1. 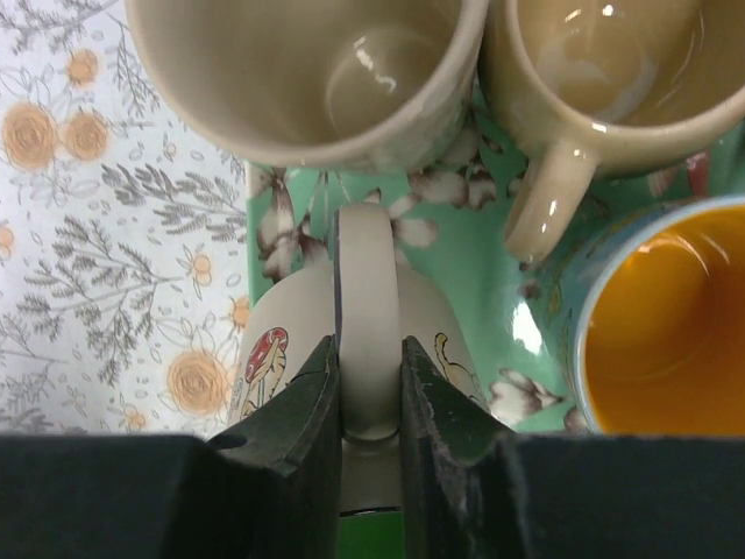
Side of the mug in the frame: right.
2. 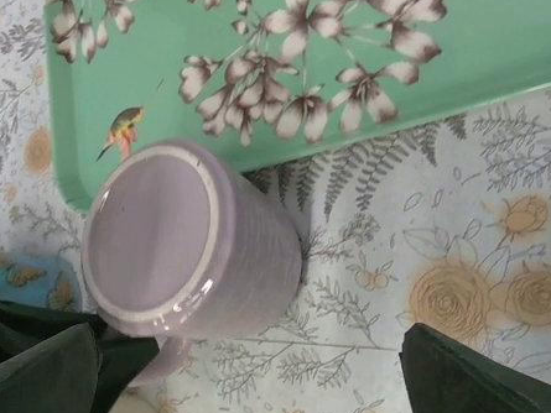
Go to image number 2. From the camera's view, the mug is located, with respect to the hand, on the left.
